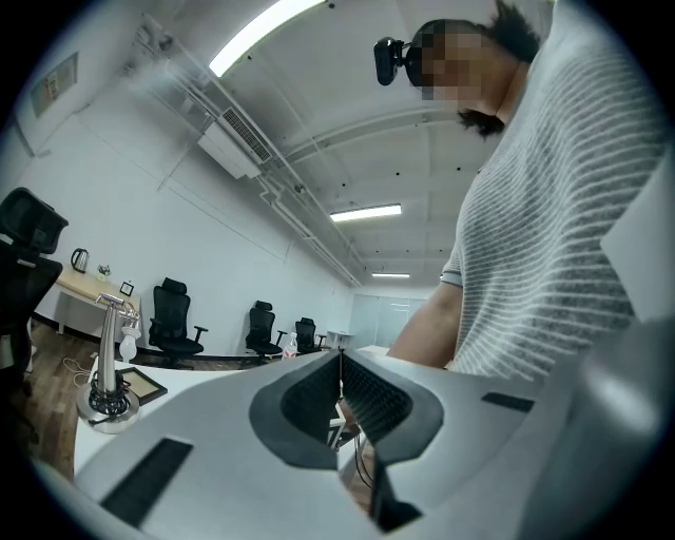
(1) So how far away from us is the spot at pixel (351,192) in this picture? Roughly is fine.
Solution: 10 feet
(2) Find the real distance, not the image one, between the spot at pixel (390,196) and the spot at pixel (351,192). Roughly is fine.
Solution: 3 feet
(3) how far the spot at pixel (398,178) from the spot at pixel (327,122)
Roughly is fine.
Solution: 5 feet
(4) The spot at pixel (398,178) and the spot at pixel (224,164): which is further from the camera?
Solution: the spot at pixel (398,178)
